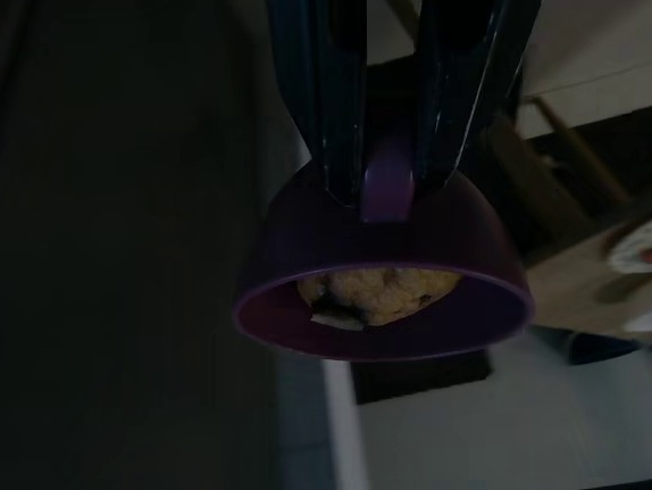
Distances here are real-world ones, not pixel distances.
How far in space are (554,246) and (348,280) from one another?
0.475 m

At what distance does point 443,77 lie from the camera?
6.8cm

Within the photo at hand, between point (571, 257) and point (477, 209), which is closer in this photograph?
point (477, 209)

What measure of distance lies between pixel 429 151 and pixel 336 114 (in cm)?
1.8

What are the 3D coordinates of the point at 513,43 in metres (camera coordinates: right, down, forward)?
(0.028, -0.030, 0.065)

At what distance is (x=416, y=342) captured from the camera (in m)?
0.173

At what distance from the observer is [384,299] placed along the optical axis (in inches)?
5.99

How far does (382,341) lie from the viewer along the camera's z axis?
178 mm

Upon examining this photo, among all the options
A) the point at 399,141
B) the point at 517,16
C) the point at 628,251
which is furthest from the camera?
the point at 628,251

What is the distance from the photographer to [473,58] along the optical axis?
6.5cm

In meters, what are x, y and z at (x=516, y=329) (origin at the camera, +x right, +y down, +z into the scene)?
(0.062, 0.027, 0.143)

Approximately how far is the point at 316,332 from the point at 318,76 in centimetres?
12.4

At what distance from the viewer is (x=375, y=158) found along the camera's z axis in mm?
85

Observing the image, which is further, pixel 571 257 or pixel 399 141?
pixel 571 257

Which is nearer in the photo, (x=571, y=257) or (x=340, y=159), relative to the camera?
(x=340, y=159)

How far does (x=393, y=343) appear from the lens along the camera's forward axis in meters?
0.177

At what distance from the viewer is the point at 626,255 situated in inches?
21.06

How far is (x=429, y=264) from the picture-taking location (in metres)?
0.090

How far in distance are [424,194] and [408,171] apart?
1.1 cm

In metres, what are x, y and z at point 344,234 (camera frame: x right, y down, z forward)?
(0.004, -0.002, 0.096)

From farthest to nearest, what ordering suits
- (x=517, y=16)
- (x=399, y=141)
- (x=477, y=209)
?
(x=477, y=209) > (x=399, y=141) > (x=517, y=16)

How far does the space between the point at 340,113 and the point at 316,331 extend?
0.118 metres

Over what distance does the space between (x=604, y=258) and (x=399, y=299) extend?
0.511 meters
